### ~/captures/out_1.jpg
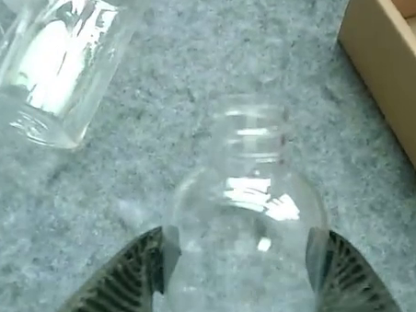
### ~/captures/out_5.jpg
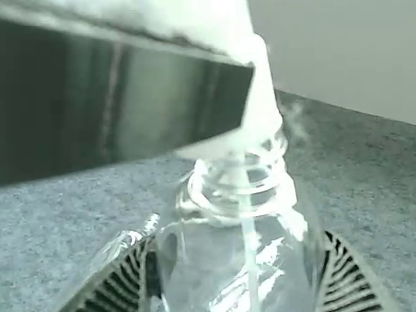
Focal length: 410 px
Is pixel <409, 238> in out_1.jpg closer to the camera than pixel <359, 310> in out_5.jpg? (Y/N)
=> N
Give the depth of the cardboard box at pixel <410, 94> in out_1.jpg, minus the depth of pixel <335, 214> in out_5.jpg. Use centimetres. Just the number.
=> -16.0
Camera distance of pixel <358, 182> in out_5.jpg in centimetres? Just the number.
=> 35.2
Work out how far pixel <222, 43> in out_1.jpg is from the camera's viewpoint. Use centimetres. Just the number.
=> 20.3
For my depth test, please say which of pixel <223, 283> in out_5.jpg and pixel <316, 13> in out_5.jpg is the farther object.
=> pixel <316, 13> in out_5.jpg
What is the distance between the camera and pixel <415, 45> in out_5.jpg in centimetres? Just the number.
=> 39.8
